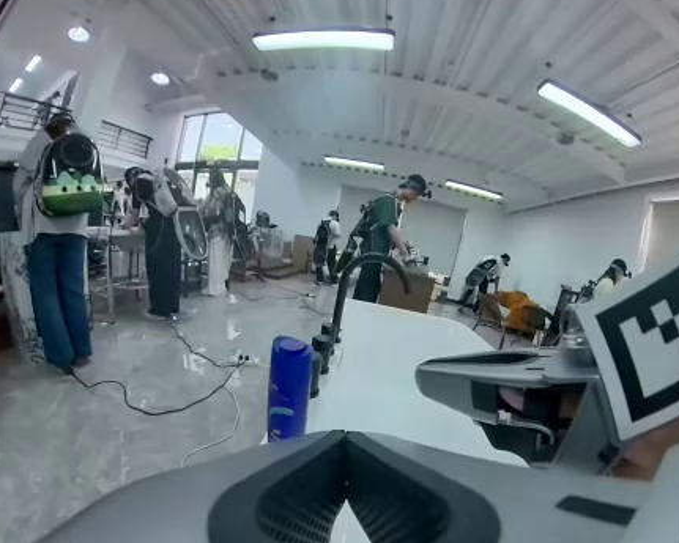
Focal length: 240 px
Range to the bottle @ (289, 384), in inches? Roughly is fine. Maybe 9 in.
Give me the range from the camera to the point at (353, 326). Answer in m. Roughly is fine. About 0.95 m from the camera.
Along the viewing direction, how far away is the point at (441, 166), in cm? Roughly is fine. Looks like 440 cm.
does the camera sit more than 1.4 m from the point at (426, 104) Yes
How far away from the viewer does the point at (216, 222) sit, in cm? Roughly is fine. It's about 270 cm away.
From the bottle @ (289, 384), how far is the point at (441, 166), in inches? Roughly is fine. Roughly 203 in.
